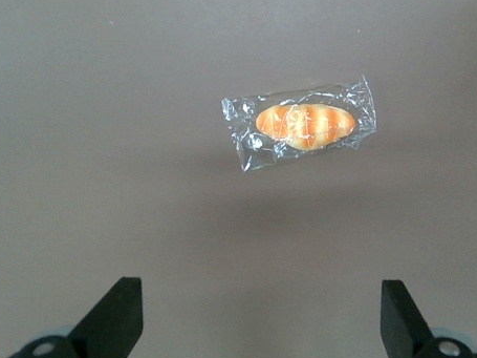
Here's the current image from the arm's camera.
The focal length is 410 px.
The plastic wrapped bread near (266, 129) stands 0.7in high.
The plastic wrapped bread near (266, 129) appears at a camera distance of 21.9in.
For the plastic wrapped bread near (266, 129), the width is 3.4in.
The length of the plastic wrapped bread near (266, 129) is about 7.9in.
